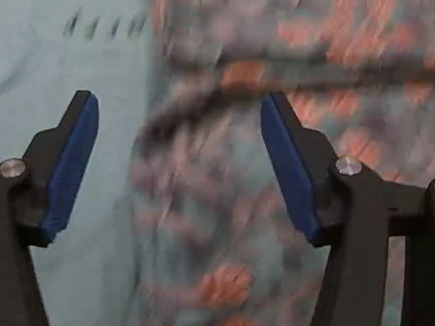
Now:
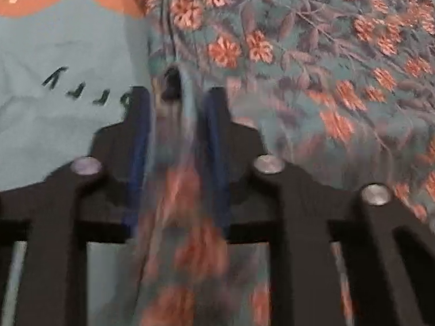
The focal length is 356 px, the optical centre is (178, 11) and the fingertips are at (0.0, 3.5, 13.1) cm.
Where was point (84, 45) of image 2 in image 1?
out of view
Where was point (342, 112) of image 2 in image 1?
[339, 24]
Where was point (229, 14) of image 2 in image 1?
out of view
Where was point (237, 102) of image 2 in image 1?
[229, 19]
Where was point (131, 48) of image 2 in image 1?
out of view
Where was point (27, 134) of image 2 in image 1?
[51, 72]
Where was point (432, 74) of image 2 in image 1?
out of view
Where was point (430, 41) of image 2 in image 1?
out of view
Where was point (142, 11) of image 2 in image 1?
out of view
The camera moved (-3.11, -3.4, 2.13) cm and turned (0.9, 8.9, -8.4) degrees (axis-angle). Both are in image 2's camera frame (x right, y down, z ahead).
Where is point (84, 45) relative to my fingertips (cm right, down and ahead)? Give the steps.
Same point in image 1: out of view, so can't triangulate
Depth by eye: about 18.5 cm
Right of the camera = (x - centre x) * depth / focal length = (84 - 178) * 18.5 / 356 = -4.9 cm
Down from the camera = (y - centre y) * depth / focal length = (45 - 11) * 18.5 / 356 = 1.8 cm
From the fingertips = (right, down, depth) - fingertips = (-4.9, 1.8, 18.5) - (0.0, 3.5, 13.1) = (-4.9, -1.7, 5.4) cm
Between the fingers? no
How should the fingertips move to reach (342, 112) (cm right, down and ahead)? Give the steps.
Same point in image 1: (339, 24)
Lens distortion: too large to triangulate
Depth by eye: about 14.9 cm
Right of the camera: about 7.7 cm
Down from the camera: about 4.8 cm
From the fingertips = (right, down, depth) - fingertips = (7.7, 4.8, 14.9) - (0.0, 3.5, 13.1) = (7.7, 1.3, 1.8) cm
Between the fingers? no
